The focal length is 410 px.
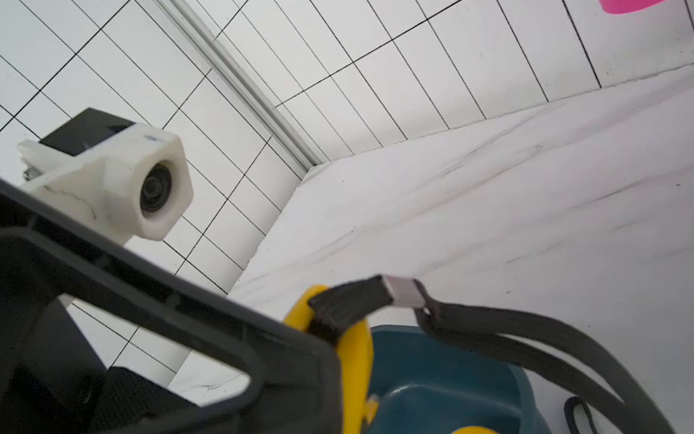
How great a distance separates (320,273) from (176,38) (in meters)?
0.502

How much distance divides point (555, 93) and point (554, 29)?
71 mm

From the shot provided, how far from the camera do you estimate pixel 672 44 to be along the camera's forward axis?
42.3cm

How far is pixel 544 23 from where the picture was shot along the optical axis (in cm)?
46.2

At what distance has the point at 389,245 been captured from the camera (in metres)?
0.520

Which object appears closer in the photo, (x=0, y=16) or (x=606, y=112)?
(x=606, y=112)

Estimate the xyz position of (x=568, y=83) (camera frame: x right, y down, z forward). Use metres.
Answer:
(0.236, -0.134, 0.493)

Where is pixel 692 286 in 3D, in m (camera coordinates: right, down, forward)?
(0.211, 0.042, 0.287)

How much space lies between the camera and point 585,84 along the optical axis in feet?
1.588

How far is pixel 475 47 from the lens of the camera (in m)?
0.518

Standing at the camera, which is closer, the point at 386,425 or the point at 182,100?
the point at 386,425

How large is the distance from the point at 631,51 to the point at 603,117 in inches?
2.61

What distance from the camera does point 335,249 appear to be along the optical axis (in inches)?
23.59

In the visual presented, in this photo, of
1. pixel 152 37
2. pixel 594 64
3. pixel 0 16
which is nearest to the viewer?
pixel 594 64

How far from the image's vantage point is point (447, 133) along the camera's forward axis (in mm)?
602

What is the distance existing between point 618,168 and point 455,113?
0.248m

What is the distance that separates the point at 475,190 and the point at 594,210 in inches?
5.09

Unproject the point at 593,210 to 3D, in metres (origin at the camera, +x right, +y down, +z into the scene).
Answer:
(0.198, -0.003, 0.369)

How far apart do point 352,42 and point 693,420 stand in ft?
1.712

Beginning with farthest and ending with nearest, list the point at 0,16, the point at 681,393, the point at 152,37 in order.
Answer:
the point at 152,37 → the point at 0,16 → the point at 681,393

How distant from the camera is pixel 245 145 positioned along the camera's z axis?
2.671 feet

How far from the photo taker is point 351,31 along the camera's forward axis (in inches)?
23.08

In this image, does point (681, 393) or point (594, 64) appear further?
point (594, 64)
